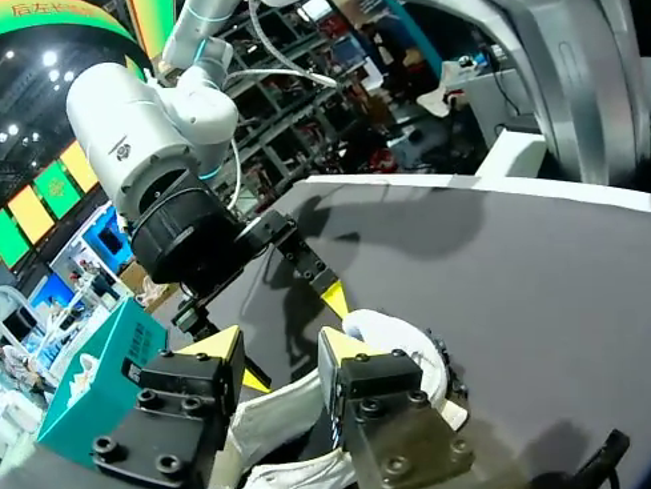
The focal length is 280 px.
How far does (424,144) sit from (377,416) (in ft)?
8.71

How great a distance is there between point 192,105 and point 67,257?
620.1cm

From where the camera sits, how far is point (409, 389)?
80 millimetres

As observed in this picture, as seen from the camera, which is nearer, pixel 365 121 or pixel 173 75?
pixel 173 75

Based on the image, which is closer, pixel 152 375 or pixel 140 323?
pixel 152 375

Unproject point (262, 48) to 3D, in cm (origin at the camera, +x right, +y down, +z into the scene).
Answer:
(-49.3, -166.7, 194.1)

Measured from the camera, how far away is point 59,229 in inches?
156.52

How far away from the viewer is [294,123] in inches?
90.00

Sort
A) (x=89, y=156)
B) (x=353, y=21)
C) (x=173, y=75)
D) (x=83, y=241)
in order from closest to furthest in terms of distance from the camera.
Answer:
(x=89, y=156) < (x=173, y=75) < (x=353, y=21) < (x=83, y=241)

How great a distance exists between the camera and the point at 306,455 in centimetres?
20.5

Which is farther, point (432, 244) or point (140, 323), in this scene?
point (140, 323)

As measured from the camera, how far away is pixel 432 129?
8.209 ft

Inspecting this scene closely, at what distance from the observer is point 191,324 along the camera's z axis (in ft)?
0.69

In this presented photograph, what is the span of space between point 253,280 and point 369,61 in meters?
4.47

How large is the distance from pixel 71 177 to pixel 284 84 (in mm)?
5306

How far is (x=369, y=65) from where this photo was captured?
3.83 meters

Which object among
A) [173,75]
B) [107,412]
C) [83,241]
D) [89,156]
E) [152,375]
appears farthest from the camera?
[83,241]

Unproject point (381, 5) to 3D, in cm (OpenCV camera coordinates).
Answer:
(100.2, -362.1, 313.4)

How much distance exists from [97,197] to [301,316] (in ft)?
20.64

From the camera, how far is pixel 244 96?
80.43 inches

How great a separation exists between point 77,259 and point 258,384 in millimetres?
6118

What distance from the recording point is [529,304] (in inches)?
8.06

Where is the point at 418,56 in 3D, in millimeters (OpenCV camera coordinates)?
(1372, -2537, 3113)
